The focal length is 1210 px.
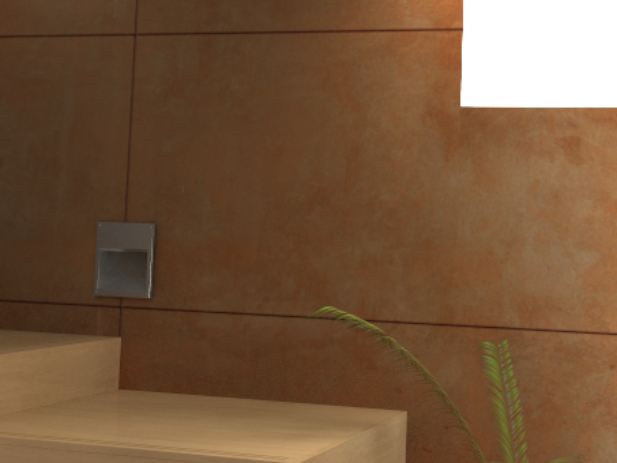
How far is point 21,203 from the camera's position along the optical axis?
450 centimetres

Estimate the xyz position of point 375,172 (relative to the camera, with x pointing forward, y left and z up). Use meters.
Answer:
(4.03, -0.22, 0.20)

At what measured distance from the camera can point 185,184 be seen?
4272 mm

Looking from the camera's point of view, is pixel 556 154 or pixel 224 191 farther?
pixel 224 191

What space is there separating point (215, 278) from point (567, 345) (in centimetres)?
123

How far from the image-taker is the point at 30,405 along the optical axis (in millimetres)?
3841

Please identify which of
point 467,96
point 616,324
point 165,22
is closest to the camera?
point 616,324

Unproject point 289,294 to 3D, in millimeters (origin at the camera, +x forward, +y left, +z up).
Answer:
(4135, 62, -212)

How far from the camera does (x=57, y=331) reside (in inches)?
175

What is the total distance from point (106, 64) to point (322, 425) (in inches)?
62.6

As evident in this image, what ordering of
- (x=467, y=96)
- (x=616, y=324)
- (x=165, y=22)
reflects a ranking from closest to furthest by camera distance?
(x=616, y=324) → (x=467, y=96) → (x=165, y=22)

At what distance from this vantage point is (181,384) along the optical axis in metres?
4.27

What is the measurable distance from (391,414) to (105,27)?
1.73 meters

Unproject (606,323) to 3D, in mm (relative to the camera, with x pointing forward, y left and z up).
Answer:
(3762, -934, -288)

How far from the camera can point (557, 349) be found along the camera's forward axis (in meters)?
3.82

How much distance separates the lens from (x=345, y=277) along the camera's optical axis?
4065mm

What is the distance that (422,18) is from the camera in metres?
3.98

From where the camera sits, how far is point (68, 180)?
14.6 feet

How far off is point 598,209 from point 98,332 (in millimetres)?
1812

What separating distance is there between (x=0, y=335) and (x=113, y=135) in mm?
791

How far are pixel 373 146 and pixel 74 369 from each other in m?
1.22

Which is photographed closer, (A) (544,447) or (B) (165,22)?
(A) (544,447)
